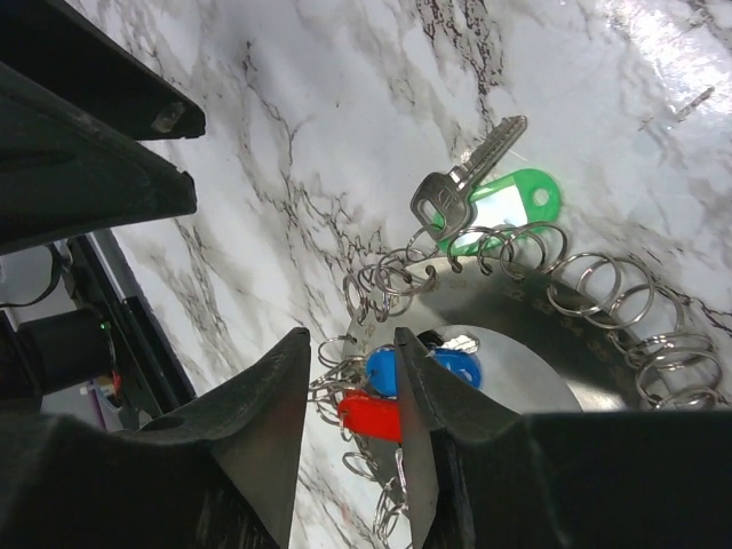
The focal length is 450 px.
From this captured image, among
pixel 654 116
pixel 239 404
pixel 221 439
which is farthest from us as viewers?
pixel 654 116

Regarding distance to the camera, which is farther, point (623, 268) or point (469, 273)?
point (469, 273)

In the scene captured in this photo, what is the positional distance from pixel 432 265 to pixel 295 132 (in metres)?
0.095

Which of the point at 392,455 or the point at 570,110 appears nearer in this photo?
the point at 570,110

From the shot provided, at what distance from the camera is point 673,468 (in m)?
0.031

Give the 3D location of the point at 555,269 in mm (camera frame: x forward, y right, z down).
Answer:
(151, 63, -3)

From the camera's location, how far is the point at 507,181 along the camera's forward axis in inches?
6.13

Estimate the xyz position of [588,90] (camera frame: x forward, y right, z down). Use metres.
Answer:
(0.135, 0.066, -0.056)

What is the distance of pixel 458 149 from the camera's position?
0.542 feet

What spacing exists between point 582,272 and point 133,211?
0.473ft

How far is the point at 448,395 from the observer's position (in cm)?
8.8

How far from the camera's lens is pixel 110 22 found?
0.987 feet

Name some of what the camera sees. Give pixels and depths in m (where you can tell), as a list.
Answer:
- keyring [456, 300]
- red tag [370, 414]: 0.198 m
- blue tag [383, 373]: 0.193 m
- green tag [515, 203]: 0.155 m
- silver key [464, 183]: 0.166 m

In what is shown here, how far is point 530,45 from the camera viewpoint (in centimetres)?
14.2

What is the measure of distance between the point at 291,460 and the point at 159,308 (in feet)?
0.893

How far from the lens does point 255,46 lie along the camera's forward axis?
0.718ft

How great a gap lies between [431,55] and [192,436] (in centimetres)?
15.2

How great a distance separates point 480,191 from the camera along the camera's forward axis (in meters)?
0.162
